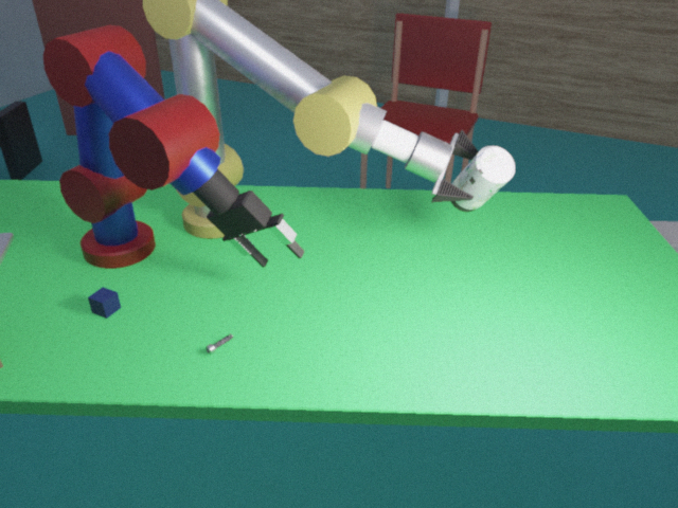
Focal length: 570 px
How far off is the cube seen at column 104, row 303 from the jar seen at column 484, row 177? Reply in plain English. -> About 0.640 m.
The spot at pixel column 83, row 217 from the spot at pixel column 485, row 189, distance? Reply in plain English. -> Just about 0.708 m.
i need the depth for the cube seen at column 104, row 303
Reply in plain English. -> I'd estimate 0.935 m.
The jar seen at column 484, row 177 — depth? Reply in plain English. -> The jar seen at column 484, row 177 sits about 0.851 m away.
Depth to the spot at pixel column 210, row 173, please. Reply in plain English. -> Depth: 0.811 m.
Distance of the spot at pixel column 443, row 144 from the lens? Reply in plain English. -> Its depth is about 0.892 m.
In this picture, how far from the camera is the spot at pixel column 485, row 189? Reply in plain English. -> About 0.877 m from the camera.
What's the camera's distance to the spot at pixel column 447, row 350? Reply in plain English. -> 0.898 m, roughly.
